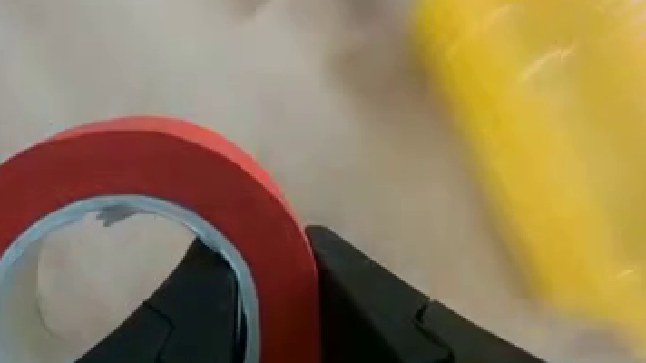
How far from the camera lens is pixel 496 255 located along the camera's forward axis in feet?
0.820

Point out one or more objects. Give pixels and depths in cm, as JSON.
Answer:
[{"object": "red tape roll", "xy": [115, 278], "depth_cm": 21.2}]

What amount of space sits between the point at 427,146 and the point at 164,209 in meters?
0.183

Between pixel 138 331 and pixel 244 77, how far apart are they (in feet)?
0.617

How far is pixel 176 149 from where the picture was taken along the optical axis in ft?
0.269

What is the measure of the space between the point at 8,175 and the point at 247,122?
16.1 cm

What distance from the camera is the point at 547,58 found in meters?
0.267

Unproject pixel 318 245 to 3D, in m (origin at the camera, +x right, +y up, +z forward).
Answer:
(-0.001, -0.010, 0.098)

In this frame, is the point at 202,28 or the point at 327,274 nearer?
the point at 327,274

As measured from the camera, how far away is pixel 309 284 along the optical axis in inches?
3.48

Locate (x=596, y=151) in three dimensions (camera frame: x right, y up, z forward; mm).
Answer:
(110, 13, 261)

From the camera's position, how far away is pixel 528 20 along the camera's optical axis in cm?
26.9

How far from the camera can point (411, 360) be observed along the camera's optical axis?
0.064 m

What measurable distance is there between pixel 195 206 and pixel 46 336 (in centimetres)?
4.6

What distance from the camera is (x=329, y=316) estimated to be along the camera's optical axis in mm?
87

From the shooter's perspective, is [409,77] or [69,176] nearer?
[69,176]

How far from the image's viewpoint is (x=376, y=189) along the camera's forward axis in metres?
0.246
